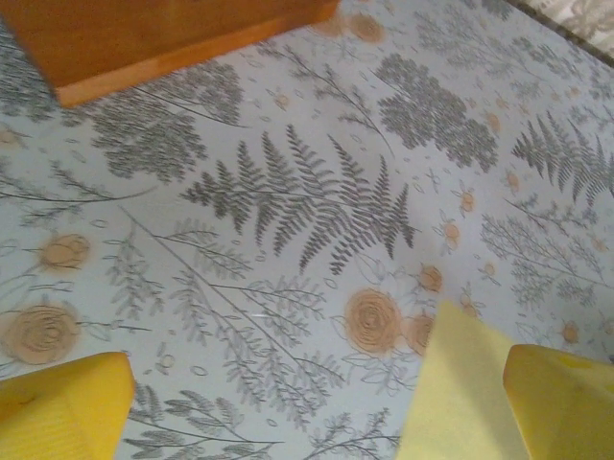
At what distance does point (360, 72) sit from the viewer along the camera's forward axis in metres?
0.295

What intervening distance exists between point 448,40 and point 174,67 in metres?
0.259

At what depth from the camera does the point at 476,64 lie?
35.6cm

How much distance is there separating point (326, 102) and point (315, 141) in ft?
0.119

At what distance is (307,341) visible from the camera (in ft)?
0.710

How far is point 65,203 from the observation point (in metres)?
0.190

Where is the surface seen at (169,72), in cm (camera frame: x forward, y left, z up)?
(23.1, 8.8, 9.9)

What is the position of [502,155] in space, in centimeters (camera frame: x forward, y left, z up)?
(33.1, -17.1, 6.7)

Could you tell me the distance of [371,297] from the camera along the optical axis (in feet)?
0.789

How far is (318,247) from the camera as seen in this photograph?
237 millimetres

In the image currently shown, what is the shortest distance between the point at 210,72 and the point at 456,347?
0.247 m

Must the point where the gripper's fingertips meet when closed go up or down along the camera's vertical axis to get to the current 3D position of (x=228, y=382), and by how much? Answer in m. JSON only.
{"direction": "down", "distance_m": 0.045}

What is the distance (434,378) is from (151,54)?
26.3 centimetres

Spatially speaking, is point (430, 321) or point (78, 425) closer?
point (78, 425)

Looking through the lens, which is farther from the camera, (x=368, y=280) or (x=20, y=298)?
(x=368, y=280)

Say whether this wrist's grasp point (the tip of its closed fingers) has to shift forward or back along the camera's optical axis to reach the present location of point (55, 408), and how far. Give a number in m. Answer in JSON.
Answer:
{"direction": "back", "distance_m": 0.025}

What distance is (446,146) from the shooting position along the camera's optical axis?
1.009 ft

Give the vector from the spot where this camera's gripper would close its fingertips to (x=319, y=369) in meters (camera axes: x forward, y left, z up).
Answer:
(0.121, -0.004, -0.046)

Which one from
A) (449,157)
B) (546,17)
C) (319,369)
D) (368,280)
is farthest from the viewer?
(546,17)

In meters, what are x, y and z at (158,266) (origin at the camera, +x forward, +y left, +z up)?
(0.198, 0.081, -0.019)

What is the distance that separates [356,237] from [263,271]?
69 mm

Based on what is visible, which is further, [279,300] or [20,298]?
[279,300]

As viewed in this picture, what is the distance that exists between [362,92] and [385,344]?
0.615 feet

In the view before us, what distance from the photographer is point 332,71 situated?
284 mm

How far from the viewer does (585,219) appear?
1.148 ft

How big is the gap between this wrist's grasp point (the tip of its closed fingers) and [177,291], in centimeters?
12.7

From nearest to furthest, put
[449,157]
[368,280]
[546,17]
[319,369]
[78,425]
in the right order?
[78,425] < [319,369] < [368,280] < [449,157] < [546,17]
